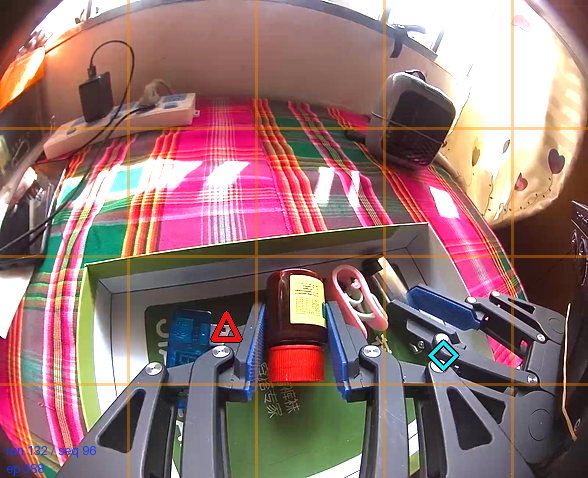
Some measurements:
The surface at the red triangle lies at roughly 4.5 in from the camera.
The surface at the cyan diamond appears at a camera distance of 3.4 in.
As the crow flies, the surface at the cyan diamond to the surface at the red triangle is 4.5 in.
